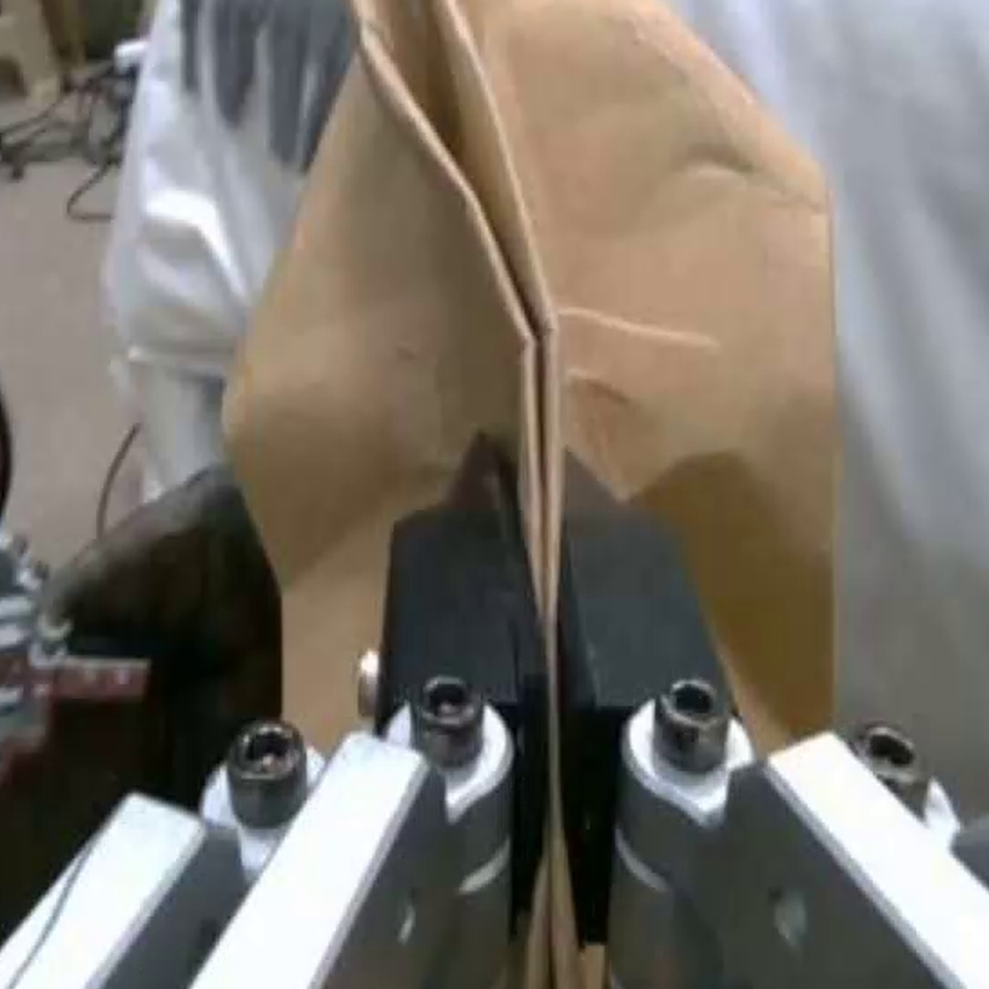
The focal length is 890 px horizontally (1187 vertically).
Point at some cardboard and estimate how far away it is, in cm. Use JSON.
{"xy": [592, 184], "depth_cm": 15.8}
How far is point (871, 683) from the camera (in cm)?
34.2
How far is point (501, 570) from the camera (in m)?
0.115
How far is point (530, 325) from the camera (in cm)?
13.1
